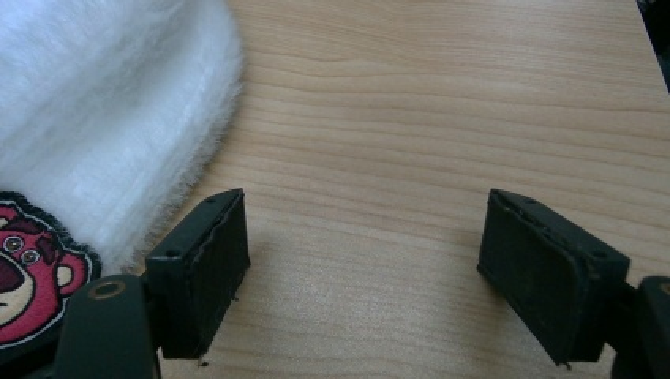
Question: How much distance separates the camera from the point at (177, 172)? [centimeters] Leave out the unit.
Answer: 11

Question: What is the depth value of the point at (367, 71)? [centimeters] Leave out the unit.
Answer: 14

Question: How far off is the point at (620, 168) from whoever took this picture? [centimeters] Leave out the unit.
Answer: 12

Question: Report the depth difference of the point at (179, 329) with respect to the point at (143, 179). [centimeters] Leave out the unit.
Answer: -4

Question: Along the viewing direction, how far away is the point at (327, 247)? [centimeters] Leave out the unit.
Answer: 11

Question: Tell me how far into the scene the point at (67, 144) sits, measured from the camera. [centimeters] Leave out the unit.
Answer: 10

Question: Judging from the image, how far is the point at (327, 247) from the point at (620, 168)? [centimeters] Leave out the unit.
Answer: 10

